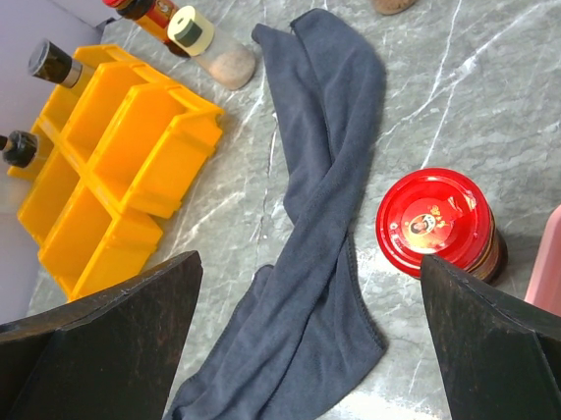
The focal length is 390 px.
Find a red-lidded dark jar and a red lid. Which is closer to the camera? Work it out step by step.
Red-lidded dark jar: pixel (139, 1), depth ≈ 52.0 cm
Red lid: pixel (435, 211), depth ≈ 22.1 cm
Comparison: 22.1 < 52.0
Closer: red lid
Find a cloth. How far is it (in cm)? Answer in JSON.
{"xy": [300, 341], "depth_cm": 38.6}
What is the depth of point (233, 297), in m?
0.453
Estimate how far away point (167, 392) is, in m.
0.121
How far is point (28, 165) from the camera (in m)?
0.623
